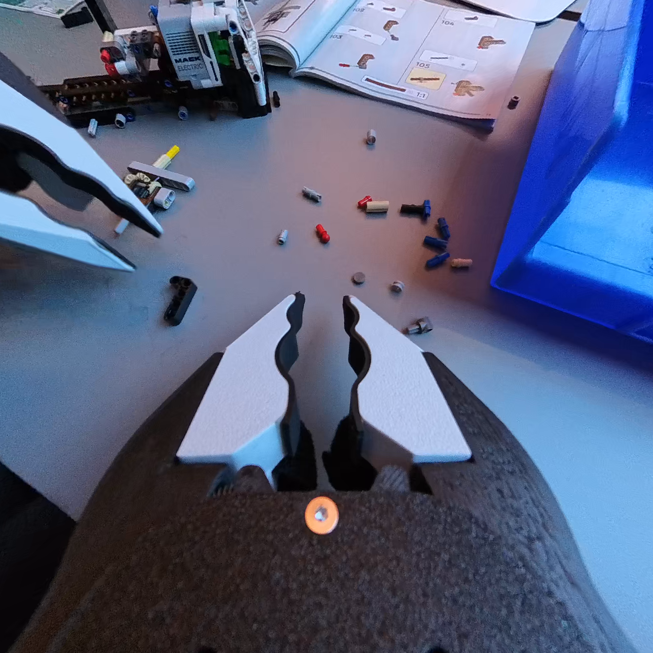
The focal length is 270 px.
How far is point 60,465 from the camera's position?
0.148 metres

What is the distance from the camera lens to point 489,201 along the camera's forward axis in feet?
0.679

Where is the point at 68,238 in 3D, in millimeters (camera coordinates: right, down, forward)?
(-133, -45, 141)

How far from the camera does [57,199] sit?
182mm

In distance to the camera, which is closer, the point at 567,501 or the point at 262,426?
the point at 262,426

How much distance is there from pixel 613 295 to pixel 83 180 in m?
0.277

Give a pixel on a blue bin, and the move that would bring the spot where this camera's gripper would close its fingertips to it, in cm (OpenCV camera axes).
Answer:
[583, 198], offset (19.2, -8.0, 5.1)

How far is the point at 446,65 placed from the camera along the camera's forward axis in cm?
26.5

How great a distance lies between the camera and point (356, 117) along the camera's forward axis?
0.807ft

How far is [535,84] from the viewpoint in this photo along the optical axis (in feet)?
0.838

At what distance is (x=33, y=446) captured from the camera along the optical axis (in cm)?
15.1

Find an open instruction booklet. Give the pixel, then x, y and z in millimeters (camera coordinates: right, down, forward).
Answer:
[406, 53], at (80, -273, 274)

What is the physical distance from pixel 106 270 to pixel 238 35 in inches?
7.65

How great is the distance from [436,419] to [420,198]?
7.49 inches

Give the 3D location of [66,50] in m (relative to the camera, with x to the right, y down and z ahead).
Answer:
(-0.282, -0.300, 0.297)

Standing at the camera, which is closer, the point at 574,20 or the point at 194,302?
the point at 194,302

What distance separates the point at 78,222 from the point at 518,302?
321 mm

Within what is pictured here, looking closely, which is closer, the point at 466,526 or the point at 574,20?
the point at 466,526

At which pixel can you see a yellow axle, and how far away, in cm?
(173, 152), 22.9 cm

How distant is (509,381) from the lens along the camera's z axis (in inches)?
6.22
